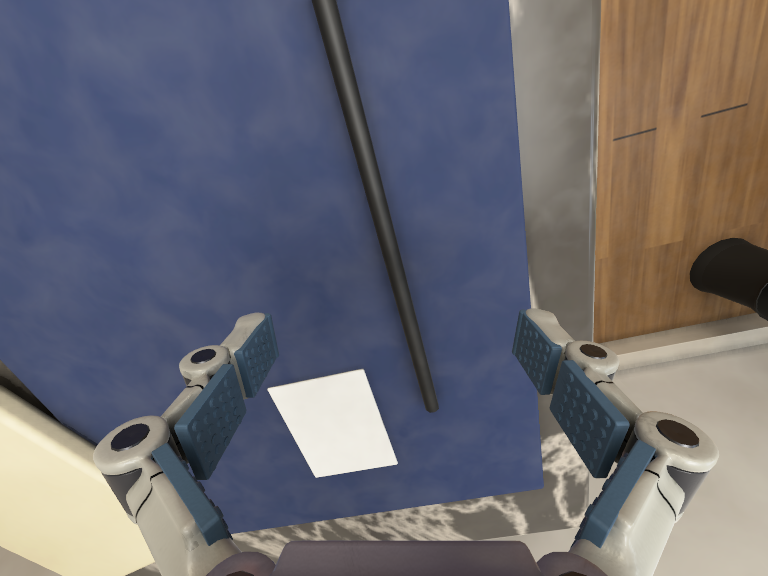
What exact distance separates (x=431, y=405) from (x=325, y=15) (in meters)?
0.305

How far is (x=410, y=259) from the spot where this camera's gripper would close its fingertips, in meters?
0.121

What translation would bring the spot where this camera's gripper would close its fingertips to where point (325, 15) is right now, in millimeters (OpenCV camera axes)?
(-38, -174, 36)

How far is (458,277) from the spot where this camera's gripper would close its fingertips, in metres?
0.134

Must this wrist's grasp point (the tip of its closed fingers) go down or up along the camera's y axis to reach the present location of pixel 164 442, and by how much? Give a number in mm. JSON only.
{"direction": "down", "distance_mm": 19}

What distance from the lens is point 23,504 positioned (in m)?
0.360

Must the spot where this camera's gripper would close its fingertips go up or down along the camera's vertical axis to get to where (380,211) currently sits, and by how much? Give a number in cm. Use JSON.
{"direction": "up", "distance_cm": 7.4}

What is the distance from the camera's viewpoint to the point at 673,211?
108.1 centimetres

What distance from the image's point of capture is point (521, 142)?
220 millimetres

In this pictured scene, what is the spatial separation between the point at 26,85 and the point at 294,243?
7.66 inches

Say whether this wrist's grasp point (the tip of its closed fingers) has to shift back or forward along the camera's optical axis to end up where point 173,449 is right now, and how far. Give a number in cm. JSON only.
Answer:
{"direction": "back", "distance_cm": 5.7}

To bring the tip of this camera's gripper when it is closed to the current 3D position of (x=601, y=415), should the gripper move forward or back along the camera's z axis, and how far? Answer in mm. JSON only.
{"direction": "back", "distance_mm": 55}

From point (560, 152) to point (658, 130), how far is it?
3.703ft

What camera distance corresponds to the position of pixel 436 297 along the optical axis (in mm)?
264

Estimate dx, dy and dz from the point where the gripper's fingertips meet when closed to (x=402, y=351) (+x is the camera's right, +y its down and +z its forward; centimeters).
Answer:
(1.3, 4.0, 15.0)

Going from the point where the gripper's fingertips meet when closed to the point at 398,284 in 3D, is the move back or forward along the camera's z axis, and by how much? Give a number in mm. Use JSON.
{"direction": "forward", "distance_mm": 106}

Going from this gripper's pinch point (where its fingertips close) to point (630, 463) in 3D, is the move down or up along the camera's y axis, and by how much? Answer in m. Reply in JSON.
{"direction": "down", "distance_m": 0.019}

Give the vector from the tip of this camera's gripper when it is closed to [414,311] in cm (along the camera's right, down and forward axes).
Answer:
(2.1, 0.0, 12.2)

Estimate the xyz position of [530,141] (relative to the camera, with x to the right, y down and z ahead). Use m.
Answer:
(0.104, -0.104, 0.220)

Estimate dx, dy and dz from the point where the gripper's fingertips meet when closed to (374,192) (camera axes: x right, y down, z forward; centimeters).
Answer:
(-1.1, -8.6, 7.7)
